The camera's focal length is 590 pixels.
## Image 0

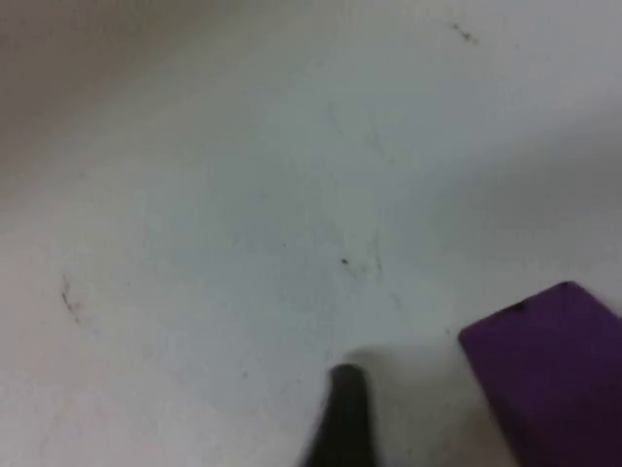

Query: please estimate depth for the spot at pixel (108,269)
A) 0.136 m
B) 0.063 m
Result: A) 0.136 m
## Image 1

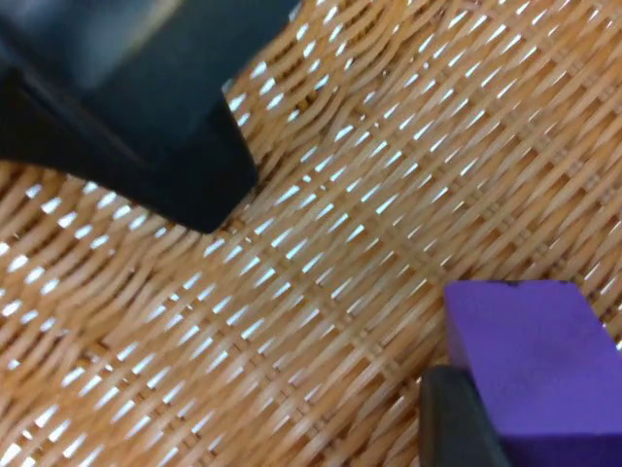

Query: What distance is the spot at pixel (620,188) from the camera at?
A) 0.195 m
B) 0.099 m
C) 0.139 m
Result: C) 0.139 m
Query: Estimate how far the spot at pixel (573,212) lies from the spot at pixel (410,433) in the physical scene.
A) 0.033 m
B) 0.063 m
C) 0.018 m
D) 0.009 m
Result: B) 0.063 m
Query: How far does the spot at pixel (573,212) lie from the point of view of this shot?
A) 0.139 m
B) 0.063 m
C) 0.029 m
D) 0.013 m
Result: A) 0.139 m
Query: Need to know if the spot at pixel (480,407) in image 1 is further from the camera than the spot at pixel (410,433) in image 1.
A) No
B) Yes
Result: A) No
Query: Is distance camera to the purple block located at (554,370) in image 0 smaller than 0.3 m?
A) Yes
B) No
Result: A) Yes
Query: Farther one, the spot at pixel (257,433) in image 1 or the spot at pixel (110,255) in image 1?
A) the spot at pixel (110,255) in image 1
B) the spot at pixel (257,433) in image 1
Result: A) the spot at pixel (110,255) in image 1
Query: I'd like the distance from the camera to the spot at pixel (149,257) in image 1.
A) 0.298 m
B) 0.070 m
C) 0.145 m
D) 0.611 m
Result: C) 0.145 m
